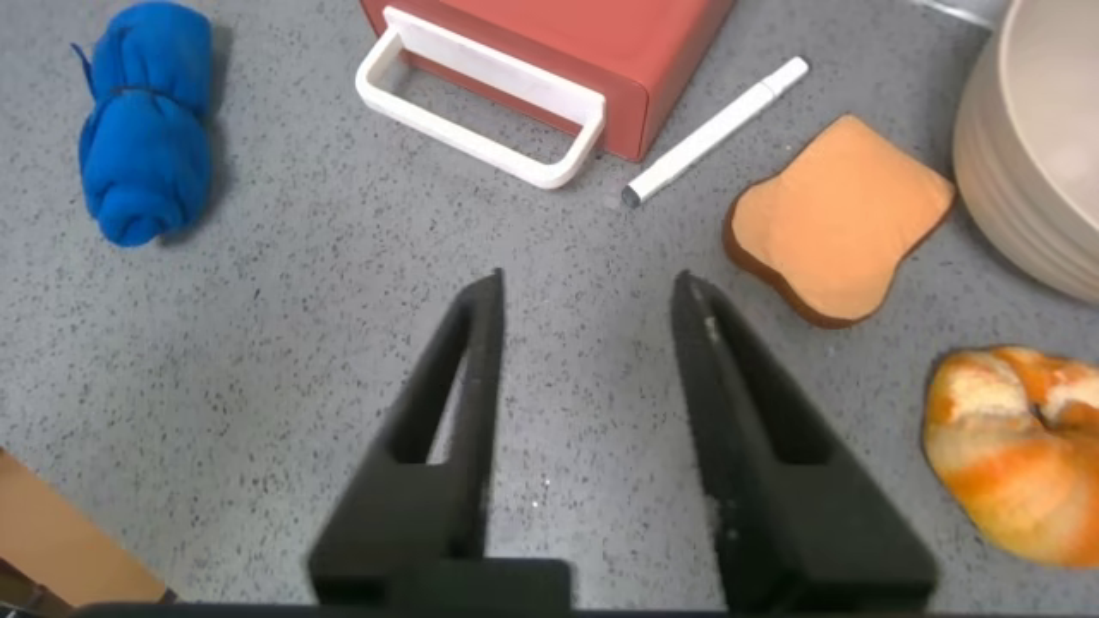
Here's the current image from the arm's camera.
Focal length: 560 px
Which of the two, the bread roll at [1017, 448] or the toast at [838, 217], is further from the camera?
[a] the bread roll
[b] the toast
[b] the toast
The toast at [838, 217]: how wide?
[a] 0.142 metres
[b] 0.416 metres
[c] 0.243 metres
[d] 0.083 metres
[d] 0.083 metres
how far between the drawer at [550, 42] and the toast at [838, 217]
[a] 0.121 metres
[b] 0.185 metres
[b] 0.185 metres
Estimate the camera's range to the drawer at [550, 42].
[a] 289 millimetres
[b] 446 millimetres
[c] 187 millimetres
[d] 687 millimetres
[a] 289 millimetres
